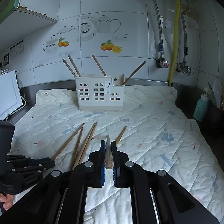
Input: I need to know: is the point at x=78, y=101 over 100 cm from the camera? Reply YES or NO.
Output: NO
Input: distance camera the yellow hose at x=175, y=43
Tell me briefly.
Output: I'd say 35.3 cm.
Input: Estimate the distance from the camera to the cream utensil holder at x=98, y=94. Tell me briefly.
Output: It's about 40.1 cm away.
Input: Along the viewing direction, how far away is the point at x=153, y=116? Tell me briefly.
Output: 39.3 cm, roughly.
Input: How far is the point at x=143, y=34 from me, looking through this camera? Tell me briefly.
Output: Somewhere near 38.9 cm.
